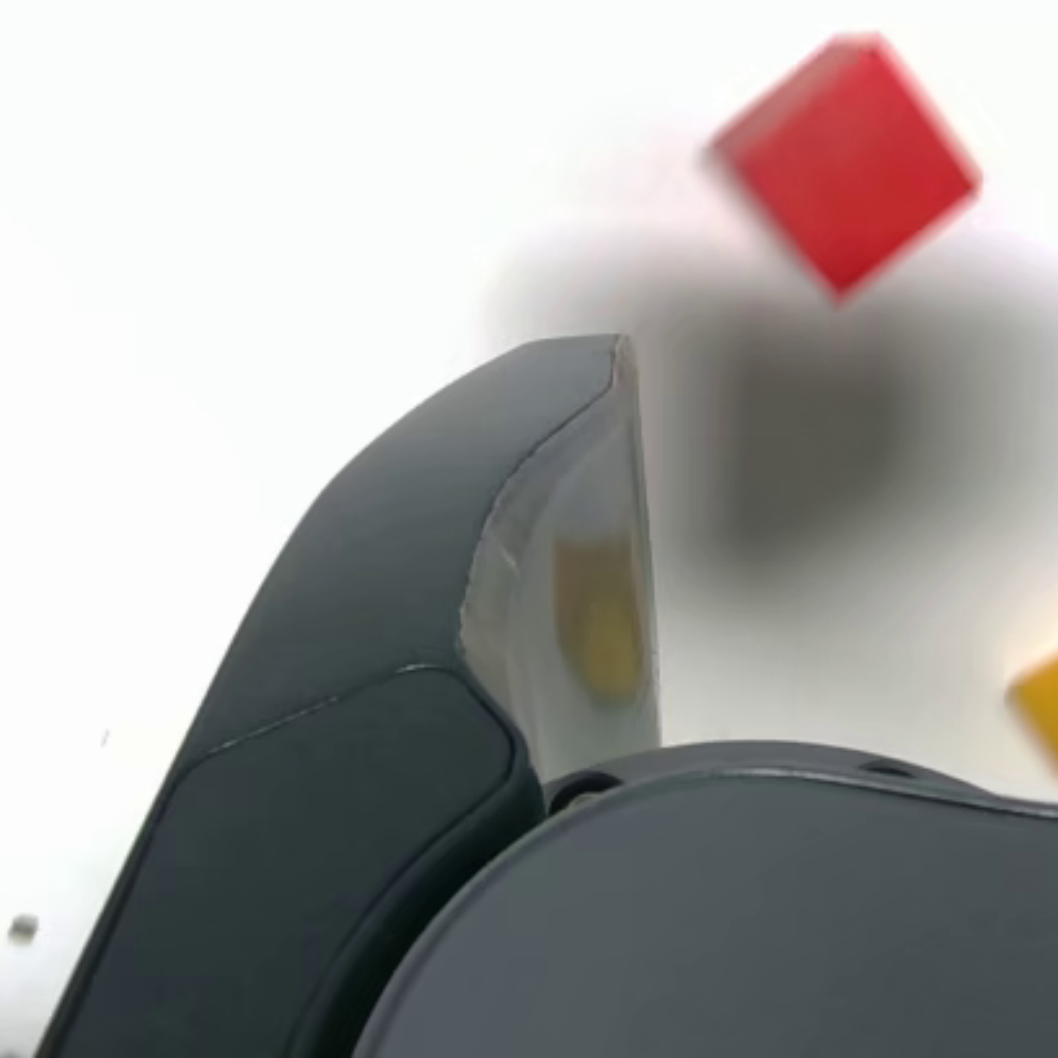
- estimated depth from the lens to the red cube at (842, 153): 21.7 cm
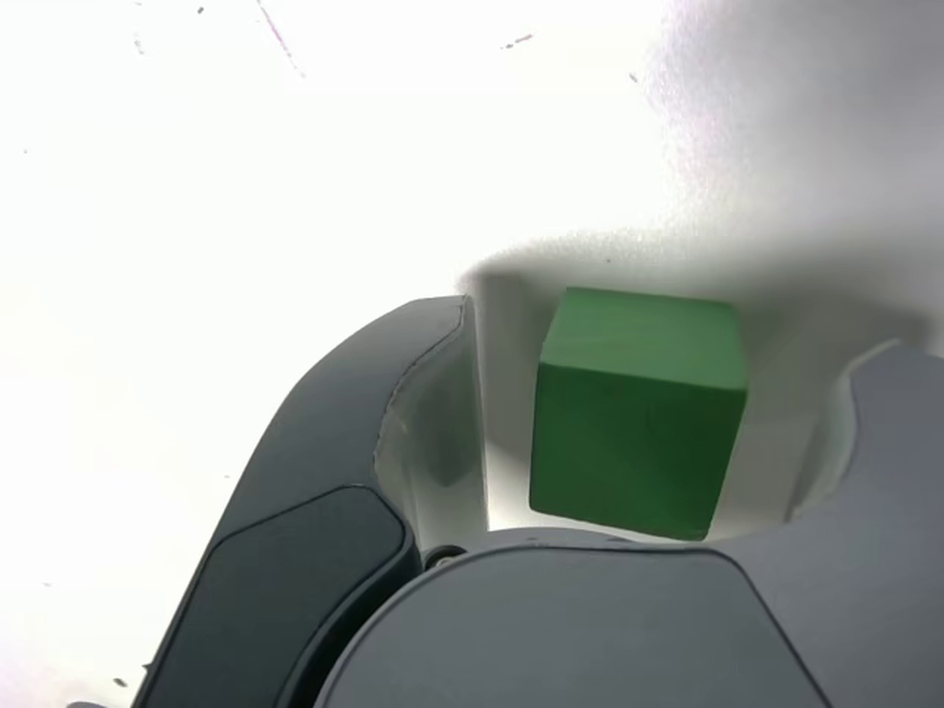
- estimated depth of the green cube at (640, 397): 10.8 cm
